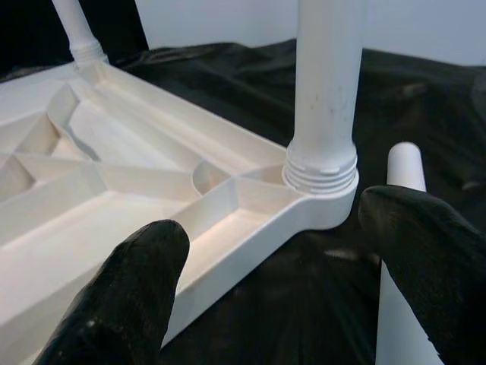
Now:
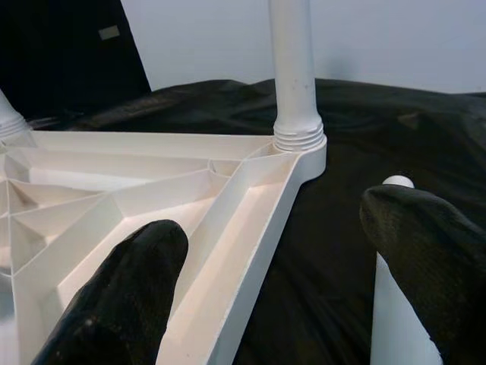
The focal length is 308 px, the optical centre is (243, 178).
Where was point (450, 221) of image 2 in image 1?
on the gripper
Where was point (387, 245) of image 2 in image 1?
on the gripper
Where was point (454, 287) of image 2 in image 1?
on the gripper
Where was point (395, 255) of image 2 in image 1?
on the gripper
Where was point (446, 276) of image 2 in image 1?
on the gripper
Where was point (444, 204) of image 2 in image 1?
on the gripper
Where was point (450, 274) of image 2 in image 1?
on the gripper
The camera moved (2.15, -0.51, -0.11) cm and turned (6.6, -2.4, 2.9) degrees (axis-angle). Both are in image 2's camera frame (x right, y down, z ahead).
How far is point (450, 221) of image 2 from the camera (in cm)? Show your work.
In image 1: it moves with the camera, so can't triangulate
Estimated depth ~ 6.7 cm
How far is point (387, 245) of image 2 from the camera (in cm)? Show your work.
In image 1: it moves with the camera, so can't triangulate
Estimated depth ~ 8.8 cm
